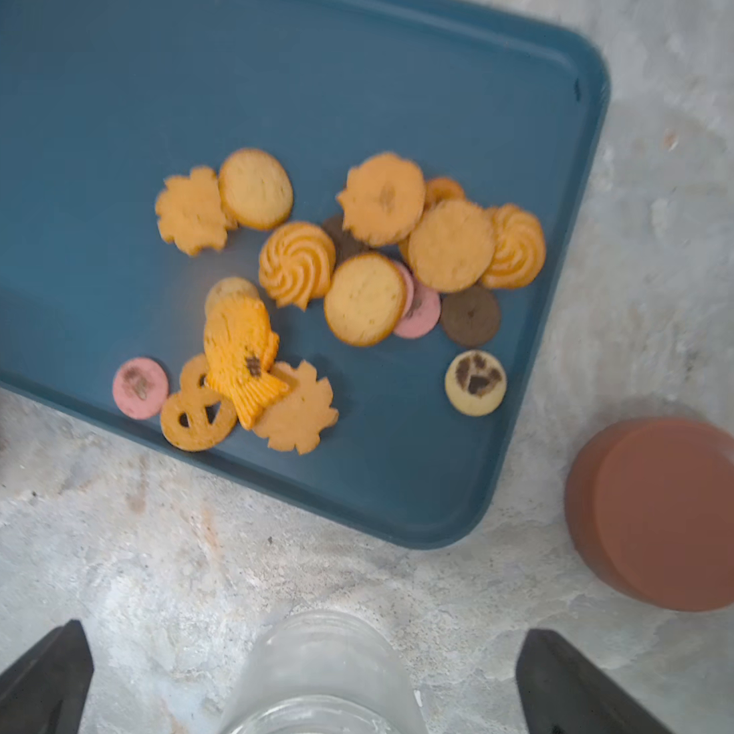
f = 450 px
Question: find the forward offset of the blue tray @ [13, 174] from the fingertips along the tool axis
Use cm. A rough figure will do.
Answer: 23 cm

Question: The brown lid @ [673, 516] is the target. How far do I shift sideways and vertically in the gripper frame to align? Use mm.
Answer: right: 167 mm and down: 50 mm

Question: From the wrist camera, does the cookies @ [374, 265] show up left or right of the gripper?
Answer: right

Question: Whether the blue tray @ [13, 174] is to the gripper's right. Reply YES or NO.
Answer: NO

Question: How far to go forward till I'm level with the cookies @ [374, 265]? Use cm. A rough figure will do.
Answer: 16 cm

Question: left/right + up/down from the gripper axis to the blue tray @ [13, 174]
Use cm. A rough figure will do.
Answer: left: 17 cm and up: 8 cm

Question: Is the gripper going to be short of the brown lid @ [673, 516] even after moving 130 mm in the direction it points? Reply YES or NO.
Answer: NO

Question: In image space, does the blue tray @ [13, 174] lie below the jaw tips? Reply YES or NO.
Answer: NO

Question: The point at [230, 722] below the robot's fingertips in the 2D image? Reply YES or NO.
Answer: YES

